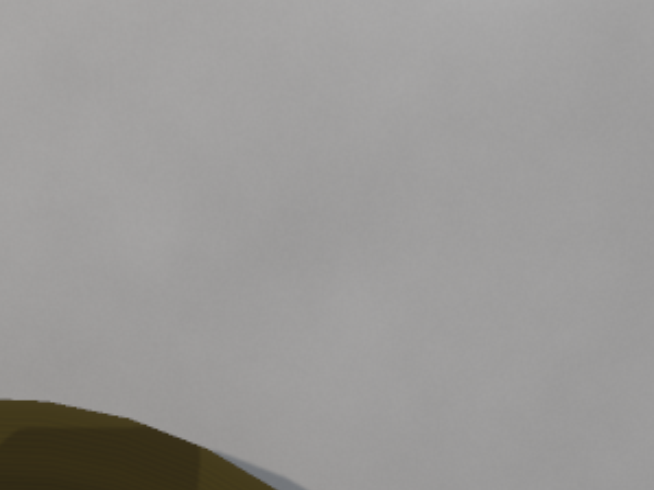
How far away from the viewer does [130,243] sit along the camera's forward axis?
0.559 feet

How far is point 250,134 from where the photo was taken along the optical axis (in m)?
0.17

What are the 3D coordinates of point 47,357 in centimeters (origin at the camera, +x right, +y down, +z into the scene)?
(-6.1, 2.5, 17.3)

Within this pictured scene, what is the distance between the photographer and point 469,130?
6.66 inches

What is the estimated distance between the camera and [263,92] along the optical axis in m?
0.17

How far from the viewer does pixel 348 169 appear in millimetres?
170

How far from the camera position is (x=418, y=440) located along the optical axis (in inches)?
6.94

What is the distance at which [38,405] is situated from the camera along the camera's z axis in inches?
6.04

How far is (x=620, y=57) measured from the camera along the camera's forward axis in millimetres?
168

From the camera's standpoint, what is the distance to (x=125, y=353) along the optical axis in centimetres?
17.3
